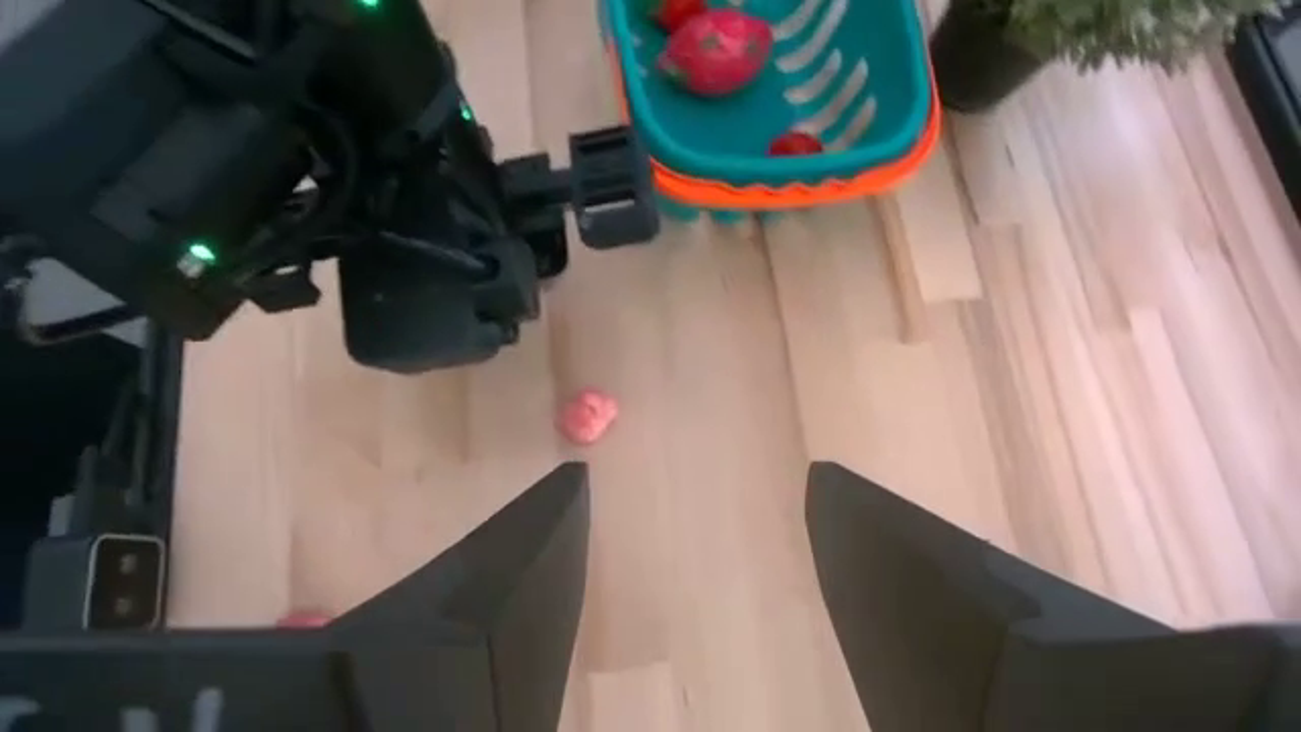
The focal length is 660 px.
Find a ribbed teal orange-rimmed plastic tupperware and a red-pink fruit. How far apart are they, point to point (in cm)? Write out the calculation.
Ribbed teal orange-rimmed plastic tupperware: at (842, 88), depth ≈ 41.3 cm
Red-pink fruit: at (716, 53), depth ≈ 40.2 cm
Offset in the image plane ≈ 8.3 cm
Depth offset = 41.3 - 40.2 = 1.1 cm
Total distance = √(offset in the image plane² + depth offset²) = √(8.3² + 1.1²) = 8.4 cm
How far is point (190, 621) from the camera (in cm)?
31.9
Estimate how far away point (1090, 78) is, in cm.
48.0
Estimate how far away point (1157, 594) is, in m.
0.37
